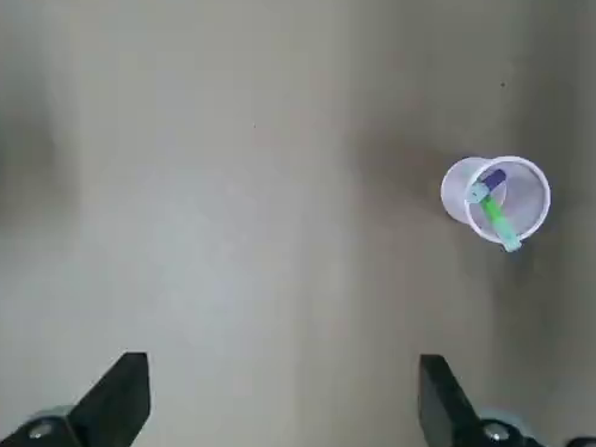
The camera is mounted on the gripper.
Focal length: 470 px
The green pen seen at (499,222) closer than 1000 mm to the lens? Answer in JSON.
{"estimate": true}

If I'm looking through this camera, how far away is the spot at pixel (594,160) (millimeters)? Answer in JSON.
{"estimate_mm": 556}

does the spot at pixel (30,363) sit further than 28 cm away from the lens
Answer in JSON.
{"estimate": true}

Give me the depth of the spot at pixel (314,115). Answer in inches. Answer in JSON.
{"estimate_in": 21.5}

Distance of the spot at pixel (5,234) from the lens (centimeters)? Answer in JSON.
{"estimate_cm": 57.2}

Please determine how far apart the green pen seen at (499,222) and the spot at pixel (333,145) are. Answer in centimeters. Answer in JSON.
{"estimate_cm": 20.6}

